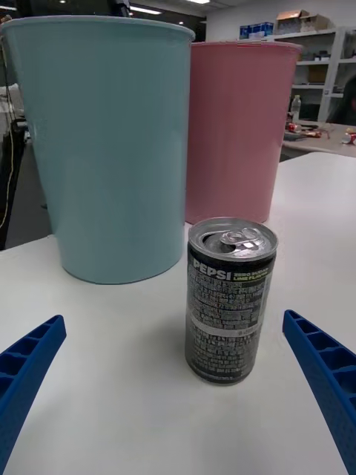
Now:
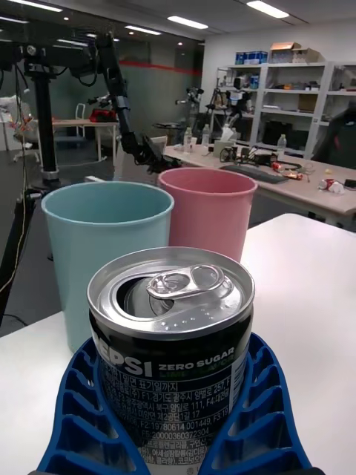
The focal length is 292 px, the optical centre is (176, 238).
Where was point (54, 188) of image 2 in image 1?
hidden
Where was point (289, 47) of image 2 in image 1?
[297, 15]
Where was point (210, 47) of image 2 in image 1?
[212, 24]
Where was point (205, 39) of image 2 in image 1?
[207, 16]
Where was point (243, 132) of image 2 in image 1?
hidden
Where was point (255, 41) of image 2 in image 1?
[259, 13]
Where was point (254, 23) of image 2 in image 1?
out of view
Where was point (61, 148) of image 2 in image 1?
hidden
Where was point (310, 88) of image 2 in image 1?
[320, 58]
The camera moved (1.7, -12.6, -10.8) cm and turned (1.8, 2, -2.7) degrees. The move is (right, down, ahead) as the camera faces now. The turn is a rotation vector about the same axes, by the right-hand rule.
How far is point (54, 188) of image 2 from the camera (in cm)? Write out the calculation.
Match in image 1: hidden, so can't triangulate
Estimated depth ≈ 72.6 cm
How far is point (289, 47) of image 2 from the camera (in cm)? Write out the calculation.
Match in image 1: (297, 15)
Lens distortion: small
With the camera's turn undone = (297, 15) rotated by (-1.8, -2, 2.7) degrees = (292, 38)
Shift in y = 38 − 47 = -9 px, too small to triangulate
Estimated depth ≈ 618.1 cm
